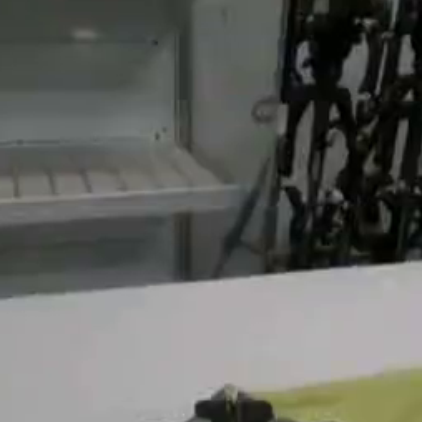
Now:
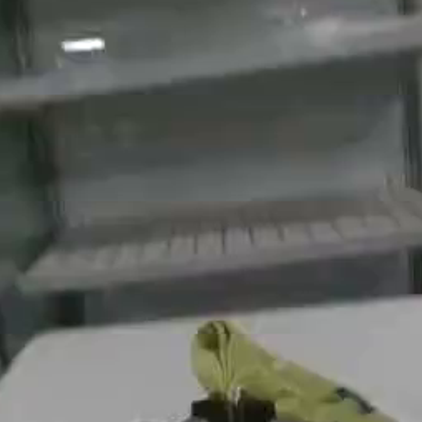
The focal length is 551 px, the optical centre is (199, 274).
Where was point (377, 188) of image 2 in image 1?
[143, 142]
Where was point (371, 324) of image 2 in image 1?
[83, 328]
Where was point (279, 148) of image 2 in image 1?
[29, 82]
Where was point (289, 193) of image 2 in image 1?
[41, 139]
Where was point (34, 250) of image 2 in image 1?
out of view
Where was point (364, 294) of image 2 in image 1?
[125, 263]
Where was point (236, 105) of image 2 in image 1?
out of view
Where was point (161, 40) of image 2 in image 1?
out of view
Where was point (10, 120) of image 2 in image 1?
out of view
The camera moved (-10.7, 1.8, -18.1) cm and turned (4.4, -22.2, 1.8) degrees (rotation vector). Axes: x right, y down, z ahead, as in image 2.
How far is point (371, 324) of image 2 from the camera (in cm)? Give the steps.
Same point in image 1: (83, 328)
Lens distortion: small
With the camera's turn undone = (83, 328) rotated by (-4.4, 22.2, -1.8) degrees = (302, 372)
Shift in x = 302 - 371 = -69 px
Pixels from centre = 302 - 199 = 103 px
Depth = (focal length * move right - pixels from centre * move ahead) / shift = (551 * (-10.7) - 103 * (-18.1)) / (-69) = (-5895.7 - (-1864.3)) / (-69) = -4031.4 / (-69) = 58.4 cm
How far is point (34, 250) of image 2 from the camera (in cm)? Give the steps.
Same point in image 1: out of view, so can't triangulate
Depth ≈ 125.8 cm
